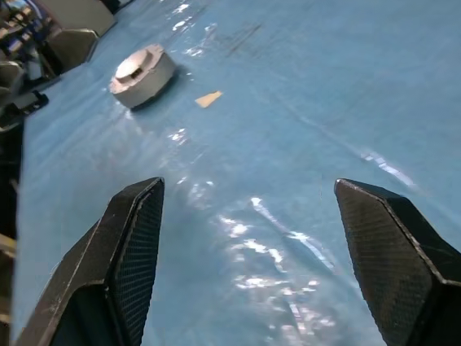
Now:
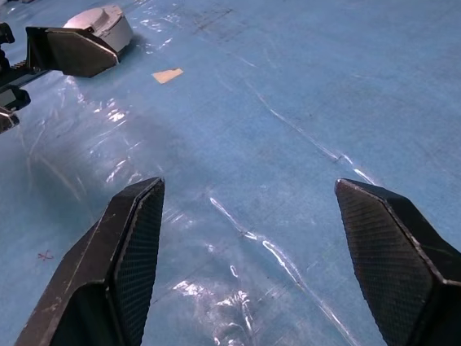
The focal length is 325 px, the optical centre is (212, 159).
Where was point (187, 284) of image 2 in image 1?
[242, 280]
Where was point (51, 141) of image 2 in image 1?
[120, 171]
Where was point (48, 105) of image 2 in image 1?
[114, 140]
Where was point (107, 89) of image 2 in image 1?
[160, 119]
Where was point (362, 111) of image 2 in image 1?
[388, 107]
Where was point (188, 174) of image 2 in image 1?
[235, 186]
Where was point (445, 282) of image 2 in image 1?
on the gripper
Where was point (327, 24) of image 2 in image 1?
[350, 25]
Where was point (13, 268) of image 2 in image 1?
hidden
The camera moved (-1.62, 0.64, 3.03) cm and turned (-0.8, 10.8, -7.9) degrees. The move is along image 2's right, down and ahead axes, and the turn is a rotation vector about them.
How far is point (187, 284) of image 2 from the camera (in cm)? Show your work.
Match in image 1: (242, 280)
Lens distortion: small
With the camera's turn undone = (242, 280) rotated by (0.8, -10.8, 7.9) degrees = (164, 274)
Parallax in x = 164 - 187 = -23 px
Pixels from centre = 164 - 212 = -48 px
Depth = (focal length * move right - pixels from centre * move ahead) / parallax = (325 * (-1.62) - (-48) * 3.03) / (-23) = (-526.5 - (-145.44)) / (-23) = -381.06 / (-23) = 16.6 cm
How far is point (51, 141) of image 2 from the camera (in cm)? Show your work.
Match in image 1: (120, 171)
Lens distortion: small
With the camera's turn undone = (120, 171) rotated by (0.8, -10.8, 7.9) degrees = (49, 149)
Parallax in y = 149 - 141 = 8 px, too small to triangulate
Depth ~ 29.3 cm
